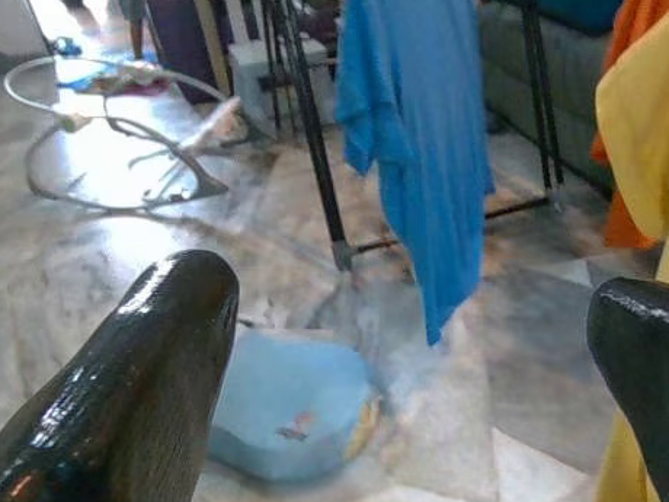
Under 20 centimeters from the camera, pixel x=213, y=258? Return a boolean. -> true
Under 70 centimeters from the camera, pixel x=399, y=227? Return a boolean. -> false
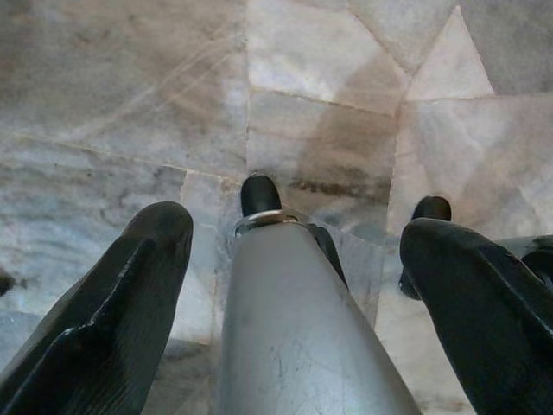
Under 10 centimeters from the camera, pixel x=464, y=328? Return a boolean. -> true
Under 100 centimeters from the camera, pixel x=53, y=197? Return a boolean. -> true
